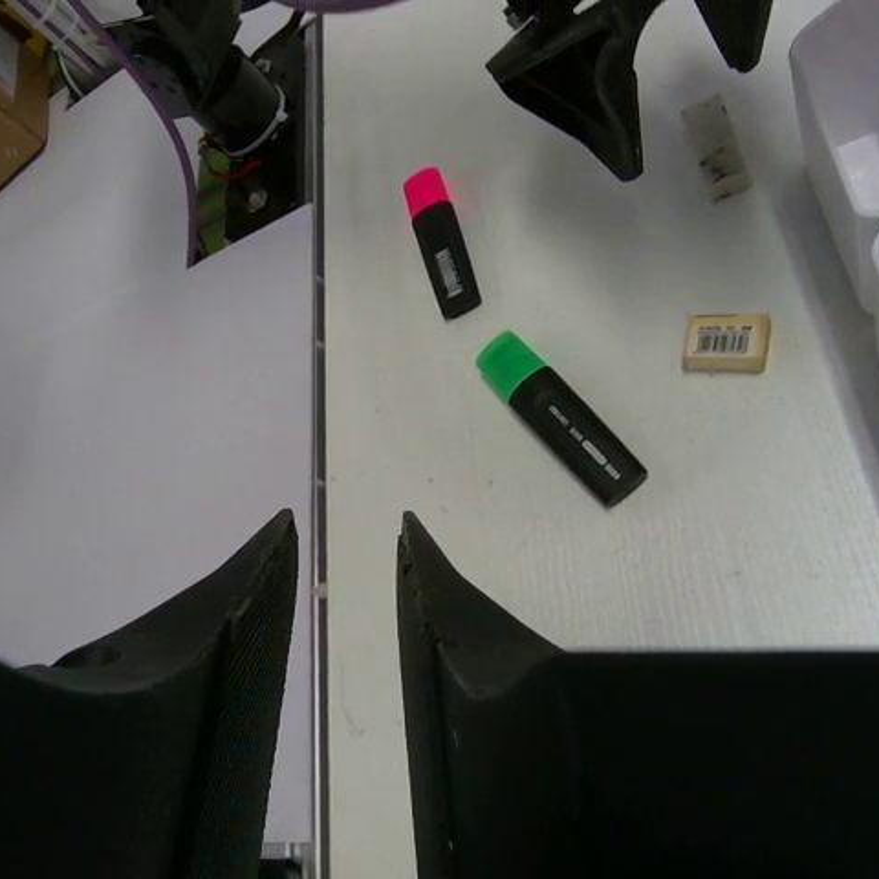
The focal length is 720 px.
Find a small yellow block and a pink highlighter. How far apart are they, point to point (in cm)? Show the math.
Small yellow block: at (724, 343), depth ≈ 30.6 cm
Pink highlighter: at (434, 218), depth ≈ 42.2 cm
Gap across the image ≈ 14.6 cm
Depth gap = 42.2 - 30.6 = 11.6 cm
Total distance = √(gap across the image² + depth gap²) = √(14.6² + 11.6²) = 18.6 cm
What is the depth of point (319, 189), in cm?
51.8
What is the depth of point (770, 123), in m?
0.343
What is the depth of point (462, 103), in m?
0.467
